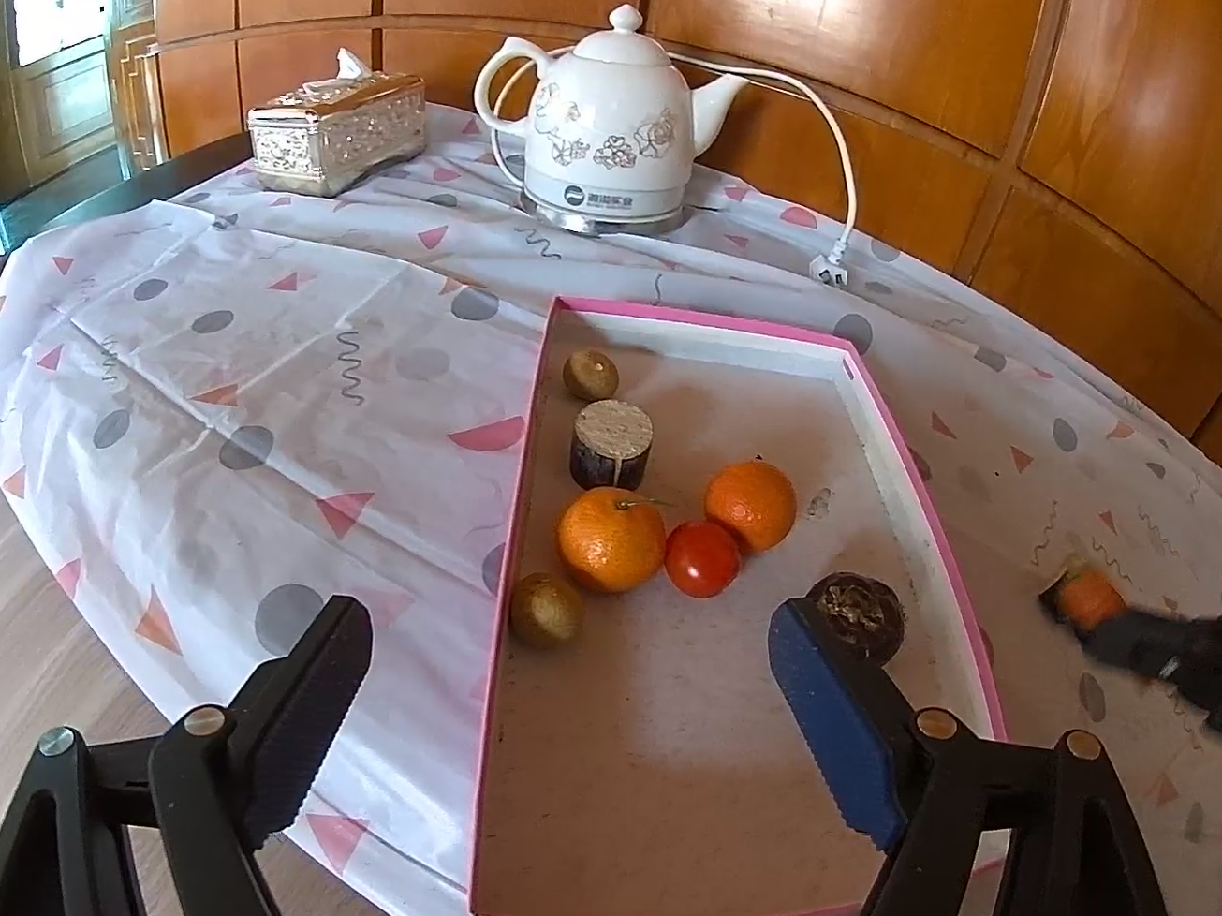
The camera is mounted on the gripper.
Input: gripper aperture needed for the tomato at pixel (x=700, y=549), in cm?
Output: Around 3.0 centimeters.
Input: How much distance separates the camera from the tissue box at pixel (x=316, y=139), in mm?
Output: Around 449 millimeters.
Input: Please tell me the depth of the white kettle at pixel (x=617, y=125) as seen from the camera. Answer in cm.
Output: Around 40.1 centimeters.
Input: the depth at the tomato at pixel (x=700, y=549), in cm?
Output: Around 21.0 centimeters.
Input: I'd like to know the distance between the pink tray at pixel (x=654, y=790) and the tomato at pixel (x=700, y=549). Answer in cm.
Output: Around 9.0 centimeters.
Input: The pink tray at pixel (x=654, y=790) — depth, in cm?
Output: Around 16.5 centimeters.
